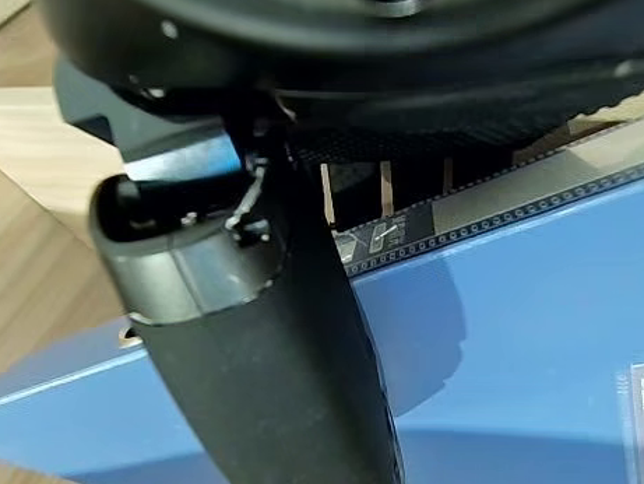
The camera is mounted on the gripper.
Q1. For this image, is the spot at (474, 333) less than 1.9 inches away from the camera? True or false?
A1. False

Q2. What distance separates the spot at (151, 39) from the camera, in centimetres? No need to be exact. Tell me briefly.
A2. The distance between the lens and the spot at (151, 39) is 5 centimetres.

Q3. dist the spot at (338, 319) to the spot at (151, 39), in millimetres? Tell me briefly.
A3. The estimated distance from the spot at (151, 39) to the spot at (338, 319) is 44 millimetres.

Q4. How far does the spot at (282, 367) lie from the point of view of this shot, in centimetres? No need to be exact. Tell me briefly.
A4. The spot at (282, 367) lies at roughly 6 centimetres from the camera.

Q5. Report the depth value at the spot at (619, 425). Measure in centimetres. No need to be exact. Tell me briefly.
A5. The distance from the camera to the spot at (619, 425) is 9 centimetres.

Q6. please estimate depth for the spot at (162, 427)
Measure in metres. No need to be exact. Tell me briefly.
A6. The spot at (162, 427) appears at a camera distance of 0.13 metres.

